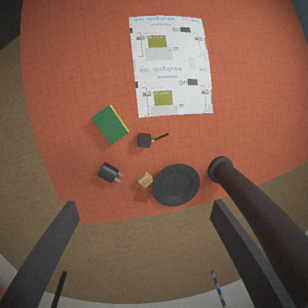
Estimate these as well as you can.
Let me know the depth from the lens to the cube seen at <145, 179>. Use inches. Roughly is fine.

About 16 inches.

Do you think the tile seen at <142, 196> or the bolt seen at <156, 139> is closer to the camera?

The bolt.

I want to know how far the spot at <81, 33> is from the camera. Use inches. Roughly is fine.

About 11 inches.

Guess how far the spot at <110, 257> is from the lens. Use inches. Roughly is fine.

About 64 inches.

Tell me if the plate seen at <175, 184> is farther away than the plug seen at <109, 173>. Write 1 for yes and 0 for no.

1

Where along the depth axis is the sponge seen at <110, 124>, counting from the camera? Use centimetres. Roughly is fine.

About 35 centimetres.

